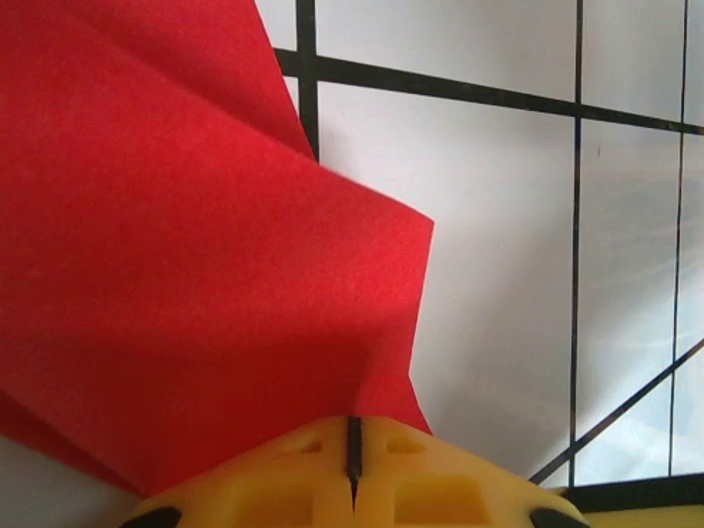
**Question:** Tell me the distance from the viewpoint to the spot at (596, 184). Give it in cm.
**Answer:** 16.9 cm

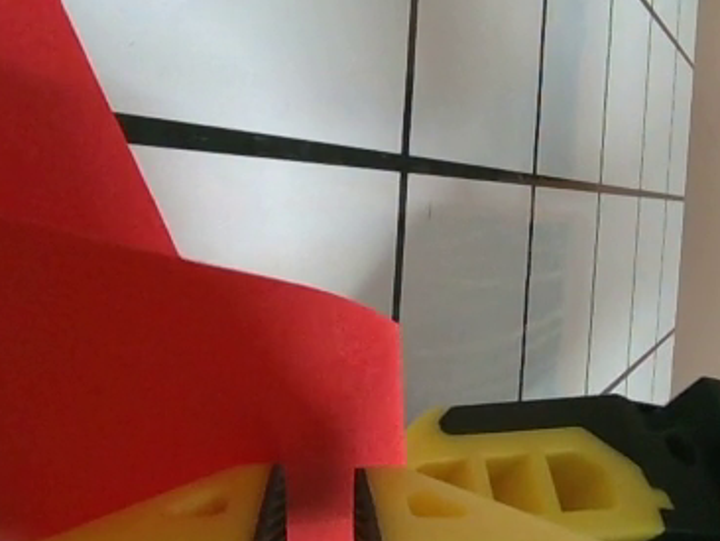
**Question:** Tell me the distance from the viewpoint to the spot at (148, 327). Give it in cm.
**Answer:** 8.0 cm

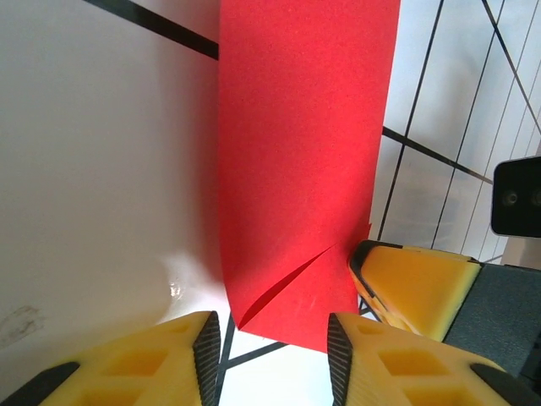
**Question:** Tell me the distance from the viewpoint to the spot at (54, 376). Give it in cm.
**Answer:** 6.0 cm

